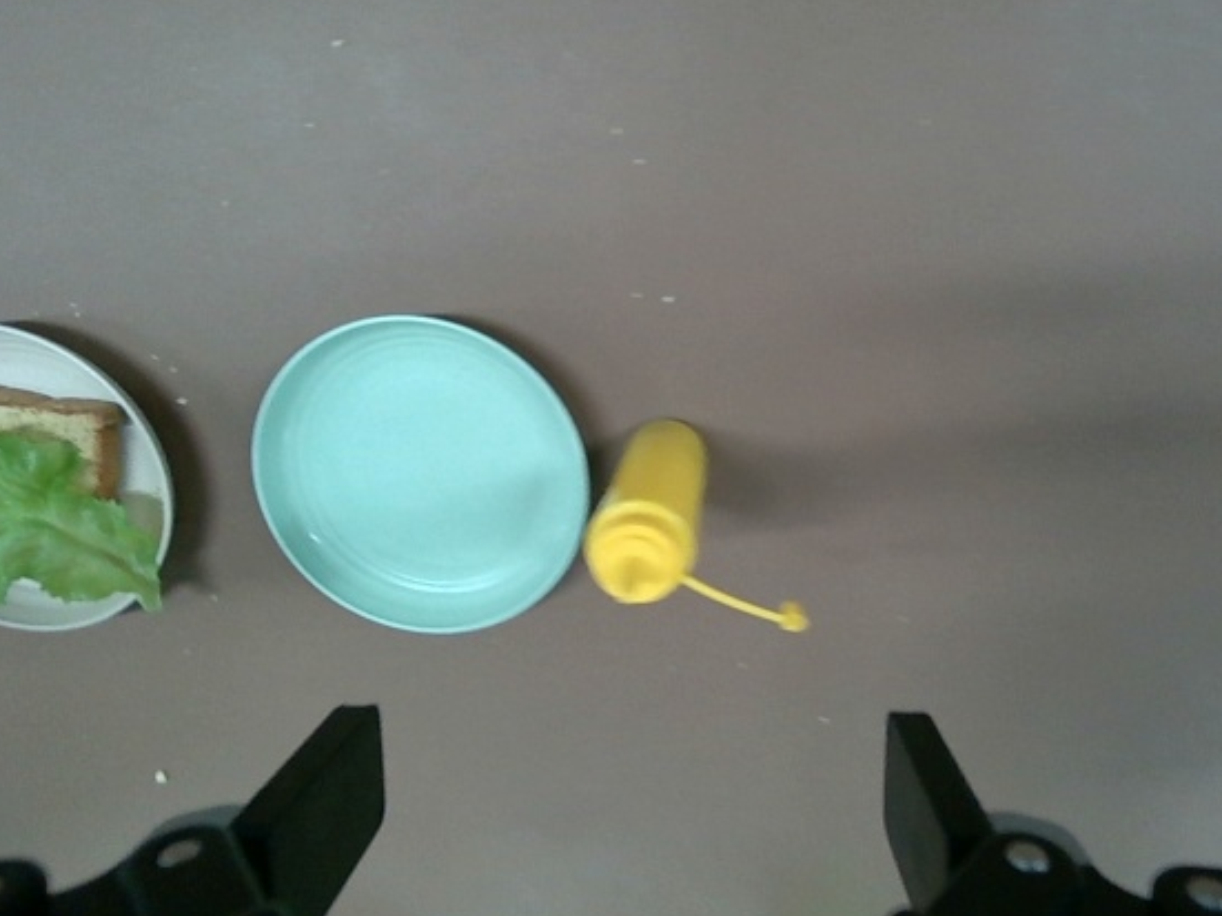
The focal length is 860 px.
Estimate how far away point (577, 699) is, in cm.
57.1
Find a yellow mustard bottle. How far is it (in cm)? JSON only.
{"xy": [642, 535], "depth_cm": 37.1}
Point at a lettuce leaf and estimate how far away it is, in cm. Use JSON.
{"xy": [65, 537], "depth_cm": 51.0}
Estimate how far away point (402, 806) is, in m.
0.603
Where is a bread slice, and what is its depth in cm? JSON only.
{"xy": [89, 424], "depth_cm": 50.6}
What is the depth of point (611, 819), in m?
0.598
